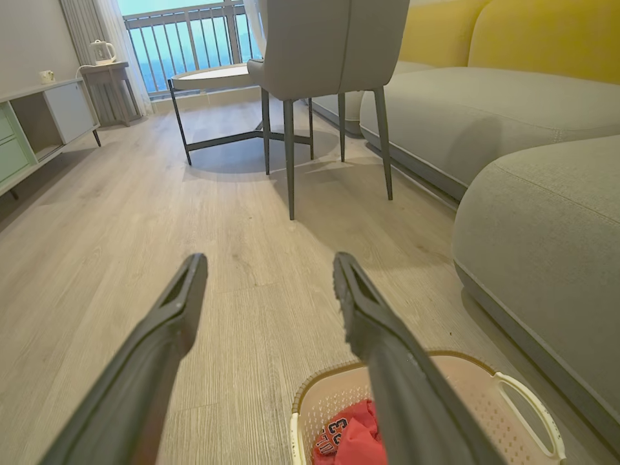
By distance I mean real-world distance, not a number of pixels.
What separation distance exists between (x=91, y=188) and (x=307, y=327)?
1.447m

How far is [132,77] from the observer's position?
2.892m

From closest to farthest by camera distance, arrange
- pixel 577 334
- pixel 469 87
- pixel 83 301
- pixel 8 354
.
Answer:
pixel 577 334
pixel 8 354
pixel 83 301
pixel 469 87

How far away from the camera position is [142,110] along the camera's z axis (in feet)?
9.856

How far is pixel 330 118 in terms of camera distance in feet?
6.691

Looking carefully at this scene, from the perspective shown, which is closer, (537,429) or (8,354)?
(537,429)

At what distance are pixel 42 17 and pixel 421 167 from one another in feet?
10.036

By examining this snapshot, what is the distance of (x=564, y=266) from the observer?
18.58 inches

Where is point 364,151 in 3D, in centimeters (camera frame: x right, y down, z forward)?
(27.4, -41.9, 162.8)

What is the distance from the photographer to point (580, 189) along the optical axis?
19.34 inches

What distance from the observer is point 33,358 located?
685 millimetres

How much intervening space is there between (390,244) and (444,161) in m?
0.378

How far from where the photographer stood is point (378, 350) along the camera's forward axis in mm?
78

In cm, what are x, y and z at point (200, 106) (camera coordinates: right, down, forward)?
(-112.6, -130.5, 308.3)

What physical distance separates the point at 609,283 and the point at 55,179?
230.3 centimetres

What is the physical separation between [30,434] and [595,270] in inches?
38.31

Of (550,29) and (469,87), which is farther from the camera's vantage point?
(550,29)

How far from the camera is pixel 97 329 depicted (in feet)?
2.469

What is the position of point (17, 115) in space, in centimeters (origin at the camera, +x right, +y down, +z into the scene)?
(-162.4, -65.3, 152.8)

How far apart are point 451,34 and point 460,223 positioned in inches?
65.49

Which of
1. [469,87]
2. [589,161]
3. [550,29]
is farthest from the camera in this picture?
[550,29]

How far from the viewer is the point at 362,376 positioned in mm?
506

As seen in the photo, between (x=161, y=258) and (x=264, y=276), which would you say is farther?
(x=161, y=258)
